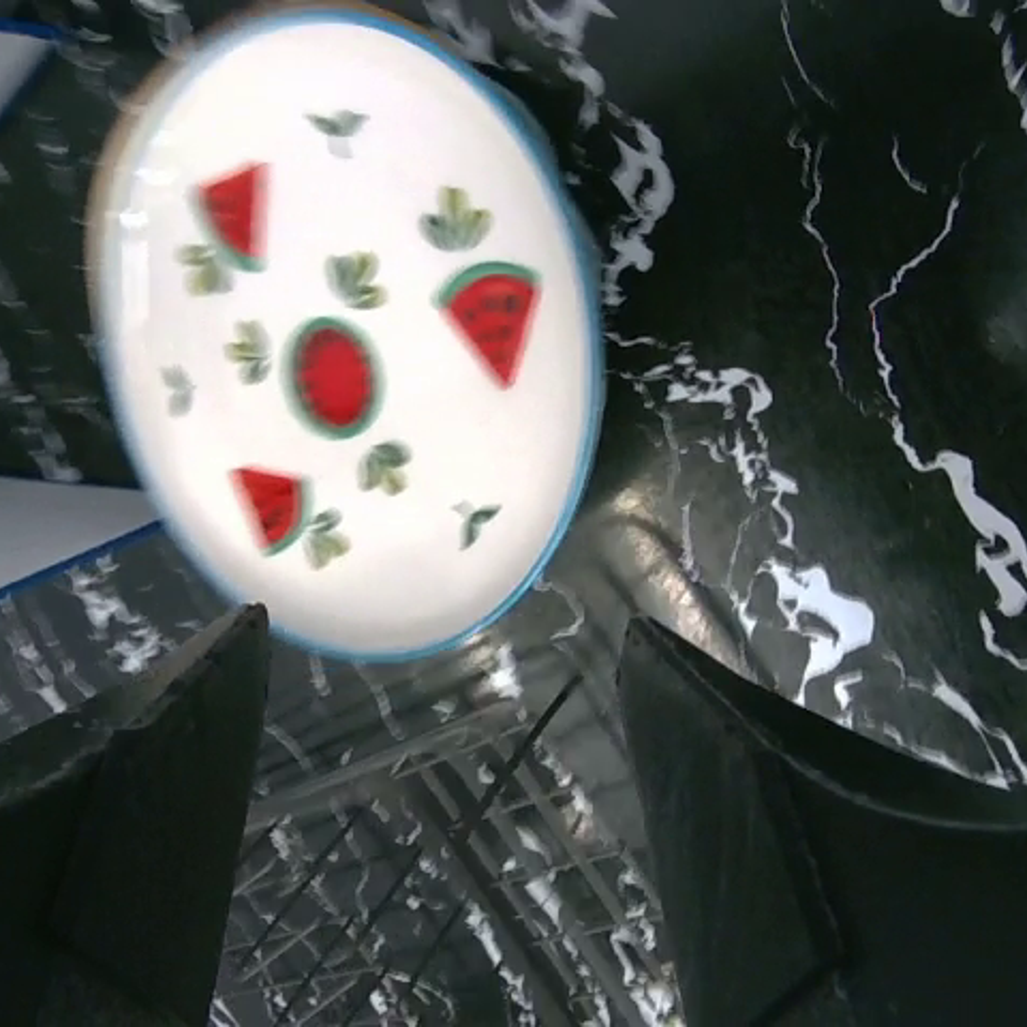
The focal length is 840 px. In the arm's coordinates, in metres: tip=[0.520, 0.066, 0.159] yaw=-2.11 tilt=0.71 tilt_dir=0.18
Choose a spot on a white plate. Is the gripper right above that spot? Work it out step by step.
White plate: at (375, 480)
Where the gripper would land: (672, 435)
Offset right in the picture ≈ -0.092 m
Offset up in the picture ≈ -0.018 m
Picture right, in the arm's axes = (cos(yaw), sin(yaw)) = (cos(-2.11), sin(-2.11)) = (-0.513, -0.858)
Picture up, in the arm's axes = (-sin(yaw), cos(yaw)) = (0.858, -0.513)
Move = offset right × picture right + offset up × picture up = -0.092 × (-0.513, -0.858) + (-0.018) × (0.858, -0.513) = (0.032, 0.088) m
Target = tip + move = (0.520, 0.066) + (0.032, 0.088) = (0.552, 0.154) m
Length of the move = √(0.032² + 0.088²) = 0.094 m
Lined up (within 0.02 m)? 0.094 ≥ 0.02, so no
